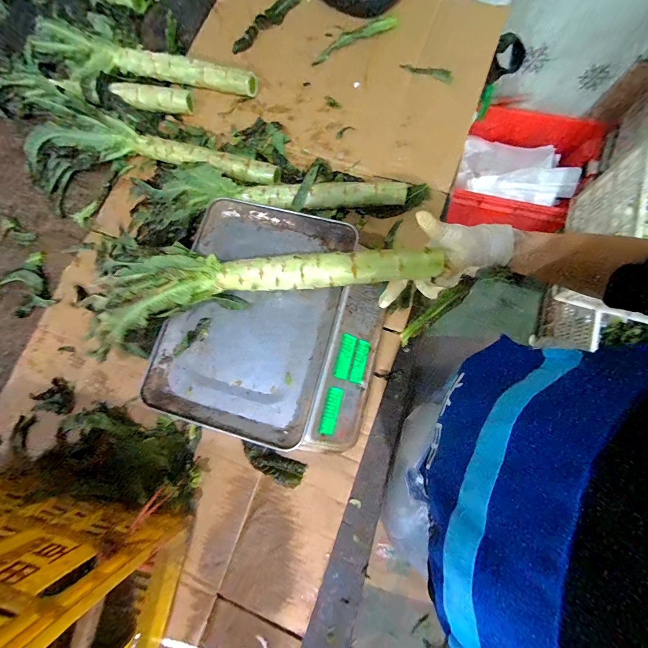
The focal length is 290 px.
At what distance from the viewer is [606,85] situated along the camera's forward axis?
37.04 inches

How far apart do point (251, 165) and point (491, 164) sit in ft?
3.408

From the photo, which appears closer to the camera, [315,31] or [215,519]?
[215,519]

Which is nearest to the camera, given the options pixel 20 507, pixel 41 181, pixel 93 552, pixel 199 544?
pixel 93 552

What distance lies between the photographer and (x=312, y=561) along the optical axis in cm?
45.1

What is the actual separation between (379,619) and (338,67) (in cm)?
99.1

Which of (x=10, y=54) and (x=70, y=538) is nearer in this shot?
(x=70, y=538)

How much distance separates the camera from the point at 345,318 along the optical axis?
1.496 feet

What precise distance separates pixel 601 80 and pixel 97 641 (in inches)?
67.81

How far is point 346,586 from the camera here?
0.443 m

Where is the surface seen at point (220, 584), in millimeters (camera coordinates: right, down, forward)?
(-161, 405, 458)

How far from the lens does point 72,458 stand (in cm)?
46.4

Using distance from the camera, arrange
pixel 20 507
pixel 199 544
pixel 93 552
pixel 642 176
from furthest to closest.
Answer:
pixel 642 176, pixel 199 544, pixel 20 507, pixel 93 552

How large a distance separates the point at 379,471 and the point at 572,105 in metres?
1.396

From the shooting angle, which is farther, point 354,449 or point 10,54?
point 10,54

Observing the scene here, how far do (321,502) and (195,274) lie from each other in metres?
0.392

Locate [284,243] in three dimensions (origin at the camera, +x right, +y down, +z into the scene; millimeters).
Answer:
(-60, -123, 453)

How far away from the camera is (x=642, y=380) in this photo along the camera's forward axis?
0.301 meters

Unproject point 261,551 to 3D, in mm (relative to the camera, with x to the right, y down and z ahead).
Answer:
(-97, 355, 460)

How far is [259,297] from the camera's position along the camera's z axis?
17.05 inches

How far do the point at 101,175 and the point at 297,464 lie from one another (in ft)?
2.220

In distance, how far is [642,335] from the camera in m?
0.308

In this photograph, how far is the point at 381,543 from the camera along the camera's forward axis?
463 millimetres
